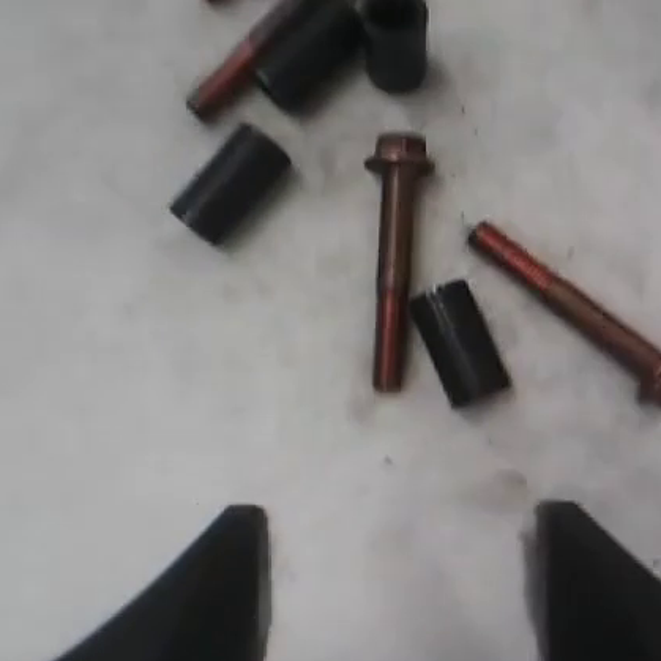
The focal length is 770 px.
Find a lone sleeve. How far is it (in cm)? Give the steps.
Position in the image: (229, 183)
Edge pixels: (194, 231), (272, 140)
Apparent size = √((272 − 194)² + (231 − 140)²) = 120 px
Real size ≈ 3.3 cm
Depth = focal length × real size / apparent size = 770 × 3.3 / 120 = 21.2 cm
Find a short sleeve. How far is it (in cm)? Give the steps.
Position in the image: (461, 339)
Edge pixels: (434, 288), (484, 399)
Apparent size = √((484 − 434)² + (399 − 288)²) = 122 px
Real size ≈ 3.3 cm
Depth = focal length × real size / apparent size = 770 × 3.3 / 122 = 20.8 cm
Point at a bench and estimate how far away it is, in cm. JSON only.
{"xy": [52, 393], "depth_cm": 22.0}
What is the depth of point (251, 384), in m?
0.22
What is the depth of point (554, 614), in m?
0.11
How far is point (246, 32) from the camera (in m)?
0.23
